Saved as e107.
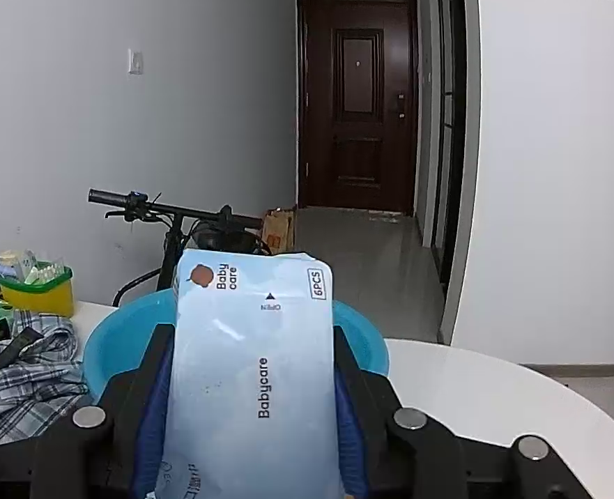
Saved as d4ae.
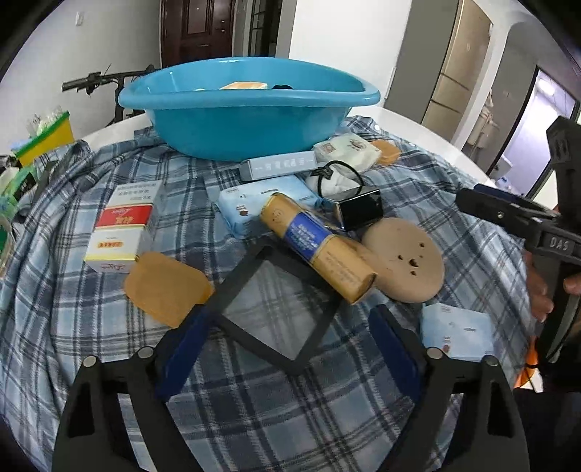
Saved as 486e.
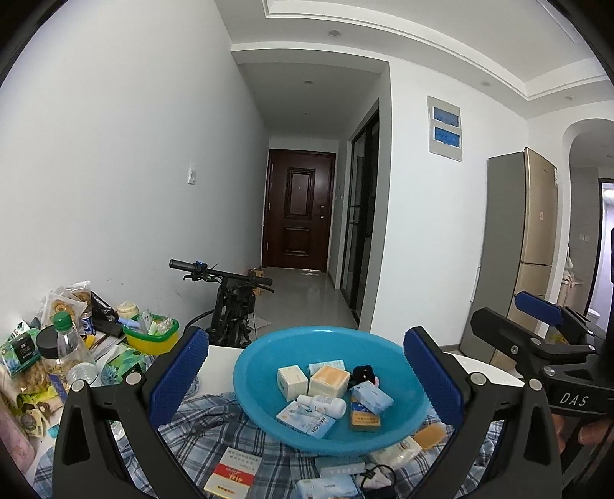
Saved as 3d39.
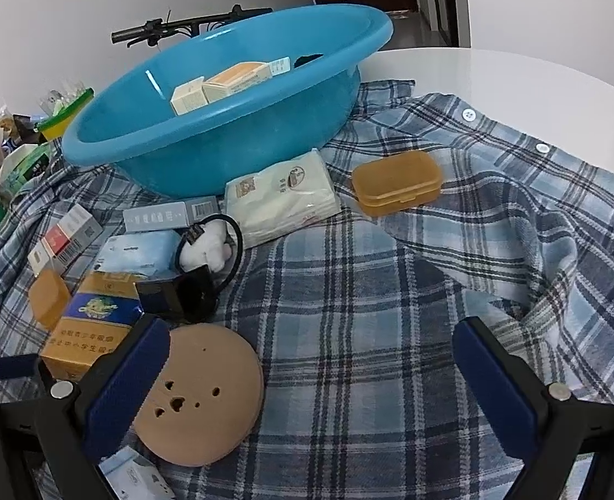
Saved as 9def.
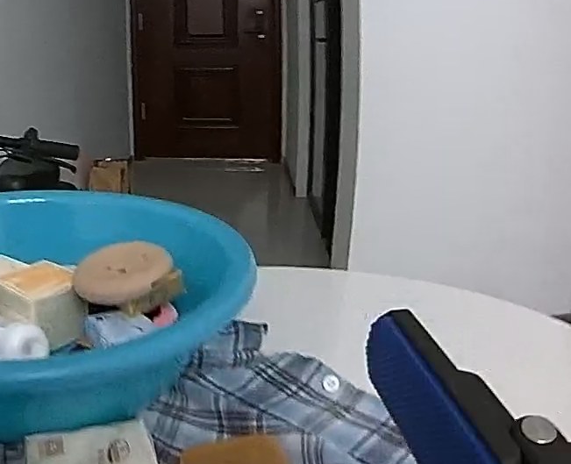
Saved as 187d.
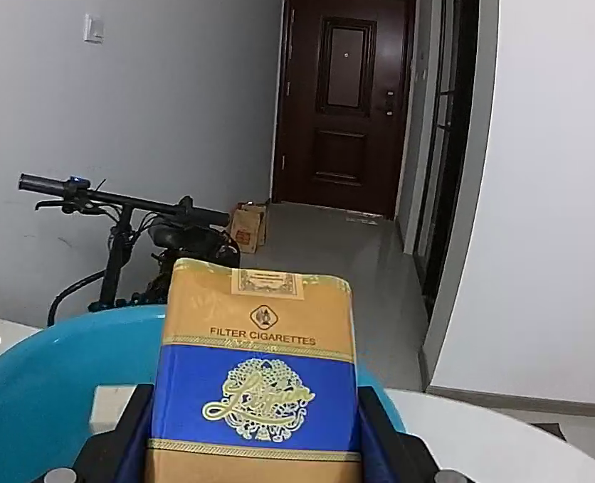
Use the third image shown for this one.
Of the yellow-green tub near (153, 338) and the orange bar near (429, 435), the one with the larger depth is the yellow-green tub.
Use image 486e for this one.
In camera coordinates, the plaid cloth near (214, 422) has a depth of 0.300 m.
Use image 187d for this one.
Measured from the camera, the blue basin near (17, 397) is 0.300 m away.
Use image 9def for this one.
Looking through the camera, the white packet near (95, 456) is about 0.274 m away.
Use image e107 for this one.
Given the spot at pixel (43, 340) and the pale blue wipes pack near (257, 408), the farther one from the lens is the spot at pixel (43, 340).
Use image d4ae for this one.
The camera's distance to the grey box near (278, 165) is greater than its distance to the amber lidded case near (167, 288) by 0.063 m.
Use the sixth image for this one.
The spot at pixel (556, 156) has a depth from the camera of 1.287 m.
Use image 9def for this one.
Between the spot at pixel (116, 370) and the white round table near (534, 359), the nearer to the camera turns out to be the spot at pixel (116, 370).
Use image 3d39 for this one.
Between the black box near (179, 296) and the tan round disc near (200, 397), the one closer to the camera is the tan round disc.
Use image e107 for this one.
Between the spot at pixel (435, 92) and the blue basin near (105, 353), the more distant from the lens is the spot at pixel (435, 92).
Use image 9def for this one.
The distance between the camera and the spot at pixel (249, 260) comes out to 0.391 m.
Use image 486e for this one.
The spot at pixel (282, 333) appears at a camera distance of 0.493 m.
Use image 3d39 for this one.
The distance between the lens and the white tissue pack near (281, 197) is 0.217 m.
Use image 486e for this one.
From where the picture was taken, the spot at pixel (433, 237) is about 1.573 m away.
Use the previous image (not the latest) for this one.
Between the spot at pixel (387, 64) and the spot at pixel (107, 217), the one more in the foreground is the spot at pixel (107, 217).
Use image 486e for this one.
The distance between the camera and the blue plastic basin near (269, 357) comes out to 0.438 m.
